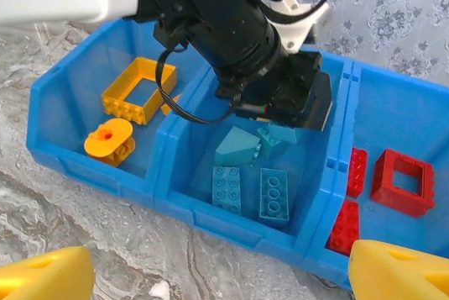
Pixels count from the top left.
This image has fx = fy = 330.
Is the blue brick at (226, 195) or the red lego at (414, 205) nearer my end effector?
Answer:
Go with the blue brick.
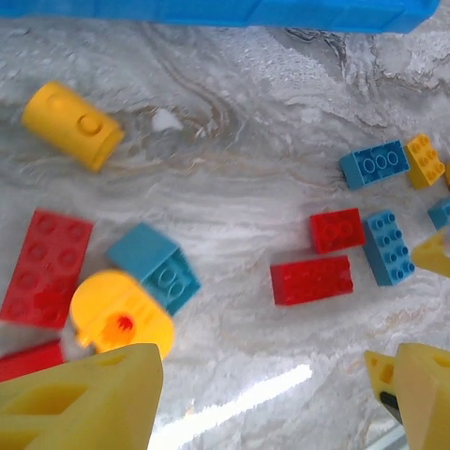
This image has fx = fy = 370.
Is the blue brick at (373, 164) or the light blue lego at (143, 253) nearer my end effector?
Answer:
Go with the light blue lego.
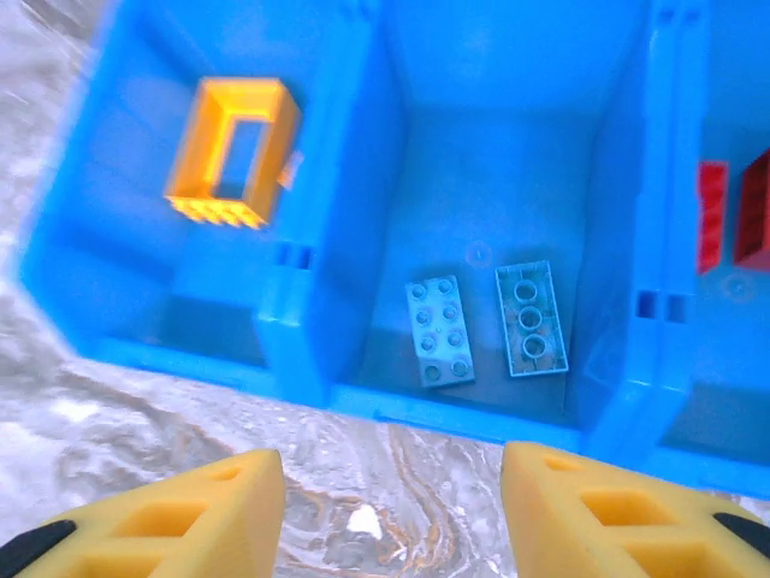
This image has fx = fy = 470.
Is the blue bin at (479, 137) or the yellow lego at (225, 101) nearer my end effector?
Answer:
Go with the blue bin.
